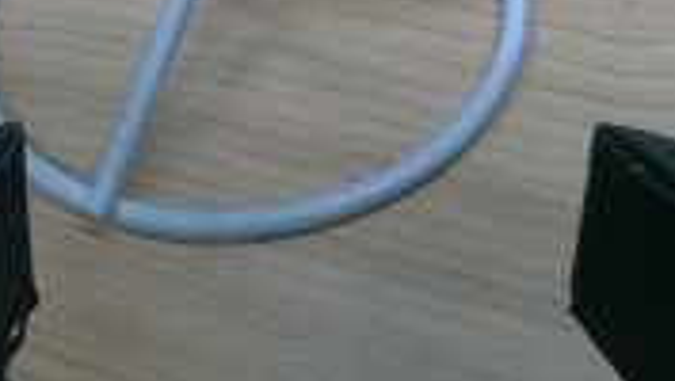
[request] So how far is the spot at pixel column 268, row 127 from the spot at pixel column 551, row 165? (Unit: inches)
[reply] 2.3
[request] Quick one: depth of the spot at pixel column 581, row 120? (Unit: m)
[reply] 0.180
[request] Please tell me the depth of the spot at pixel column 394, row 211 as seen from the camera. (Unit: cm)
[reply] 16.8
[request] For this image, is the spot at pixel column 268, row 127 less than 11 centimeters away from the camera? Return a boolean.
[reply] False
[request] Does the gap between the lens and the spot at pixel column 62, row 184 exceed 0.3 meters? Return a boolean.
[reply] False
